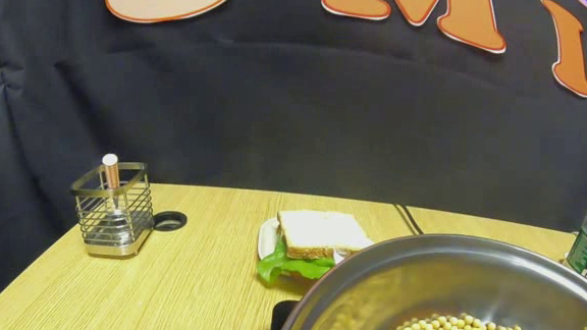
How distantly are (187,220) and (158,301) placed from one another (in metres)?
0.20

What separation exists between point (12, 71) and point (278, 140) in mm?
592

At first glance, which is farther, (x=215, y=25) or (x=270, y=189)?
(x=270, y=189)

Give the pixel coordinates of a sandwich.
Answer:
(319, 233)

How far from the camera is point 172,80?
563 mm

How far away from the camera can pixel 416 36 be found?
511 mm

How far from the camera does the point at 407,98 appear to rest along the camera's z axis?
21.78 inches

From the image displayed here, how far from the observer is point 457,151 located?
578 millimetres

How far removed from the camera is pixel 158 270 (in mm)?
369

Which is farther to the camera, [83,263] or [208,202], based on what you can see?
[208,202]

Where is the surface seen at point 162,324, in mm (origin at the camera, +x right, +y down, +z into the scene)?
(-136, 189, 280)

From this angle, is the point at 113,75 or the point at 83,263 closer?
the point at 83,263

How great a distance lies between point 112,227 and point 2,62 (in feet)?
1.75

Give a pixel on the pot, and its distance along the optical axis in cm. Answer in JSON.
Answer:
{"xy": [446, 274], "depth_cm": 20.2}

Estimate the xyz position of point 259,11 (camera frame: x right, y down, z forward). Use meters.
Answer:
(-0.040, -0.313, 0.511)

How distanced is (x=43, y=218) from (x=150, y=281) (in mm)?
451

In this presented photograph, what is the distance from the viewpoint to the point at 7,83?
471 millimetres

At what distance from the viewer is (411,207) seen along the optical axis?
628 mm

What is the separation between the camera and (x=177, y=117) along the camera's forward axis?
0.59m
